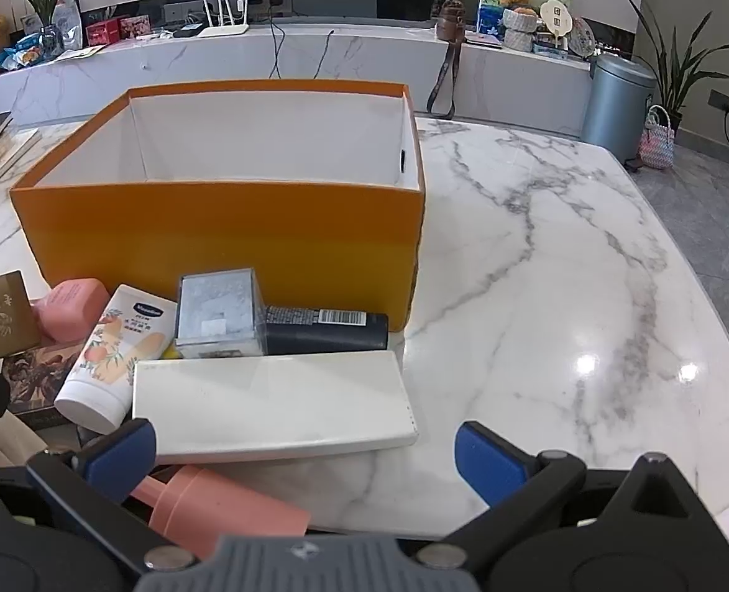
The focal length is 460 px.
Q1. In terms of distance from the camera, does the flat white box near (271, 399) exceed the pink bottle near (222, 507)?
A) Yes B) No
A1. A)

Q2. From where the camera is, is the lotion tube near (116, 358) the more distant one compared to the spot at pixel (552, 13)?
A) Yes B) No
A2. B)

Q3. How distant is the dark bottle near (324, 330) from the flat white box near (271, 399)?
A) 1.3 inches B) 10.6 inches C) 2.6 inches D) 5.2 inches
A3. C)

